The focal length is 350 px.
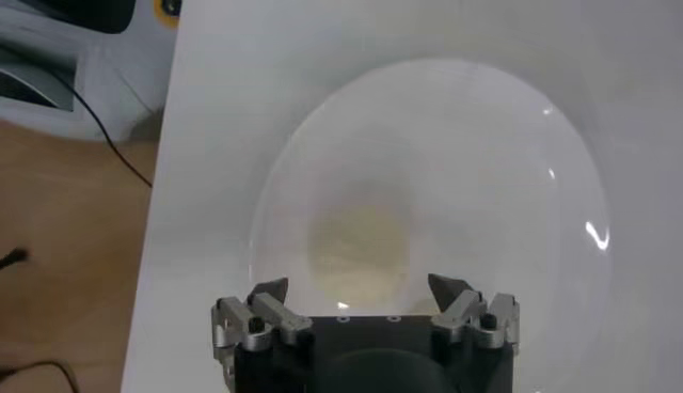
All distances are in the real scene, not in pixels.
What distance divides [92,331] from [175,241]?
0.91 meters

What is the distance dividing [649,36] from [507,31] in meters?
0.15

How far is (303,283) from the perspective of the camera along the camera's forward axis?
280 millimetres

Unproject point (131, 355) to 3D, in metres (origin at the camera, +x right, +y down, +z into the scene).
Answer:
(-0.164, 0.117, 0.268)

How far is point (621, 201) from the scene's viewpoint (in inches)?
13.32

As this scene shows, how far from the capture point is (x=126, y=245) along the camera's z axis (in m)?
0.93

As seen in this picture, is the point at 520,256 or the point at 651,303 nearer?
the point at 520,256

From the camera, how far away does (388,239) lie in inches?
11.60

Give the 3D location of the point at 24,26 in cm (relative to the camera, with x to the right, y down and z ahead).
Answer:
(-61.3, -33.8, 66.9)

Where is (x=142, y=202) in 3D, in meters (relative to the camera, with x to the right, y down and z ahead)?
(-0.535, -0.002, 0.927)

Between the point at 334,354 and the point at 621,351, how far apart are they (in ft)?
1.19

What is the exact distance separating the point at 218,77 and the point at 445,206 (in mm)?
212

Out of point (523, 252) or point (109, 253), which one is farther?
point (109, 253)

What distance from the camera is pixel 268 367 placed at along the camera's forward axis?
0.14 metres

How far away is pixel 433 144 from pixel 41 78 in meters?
0.81

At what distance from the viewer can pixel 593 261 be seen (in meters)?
0.32

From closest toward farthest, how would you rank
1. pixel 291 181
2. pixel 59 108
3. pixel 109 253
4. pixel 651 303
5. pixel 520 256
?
pixel 291 181, pixel 520 256, pixel 651 303, pixel 59 108, pixel 109 253

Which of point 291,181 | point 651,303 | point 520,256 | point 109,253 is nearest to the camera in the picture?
point 291,181

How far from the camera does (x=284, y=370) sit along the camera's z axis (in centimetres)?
13.4

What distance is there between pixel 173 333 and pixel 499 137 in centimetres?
31.2

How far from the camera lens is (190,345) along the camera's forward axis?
0.903 feet

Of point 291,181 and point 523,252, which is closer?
point 291,181

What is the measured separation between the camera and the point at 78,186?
90.2 centimetres
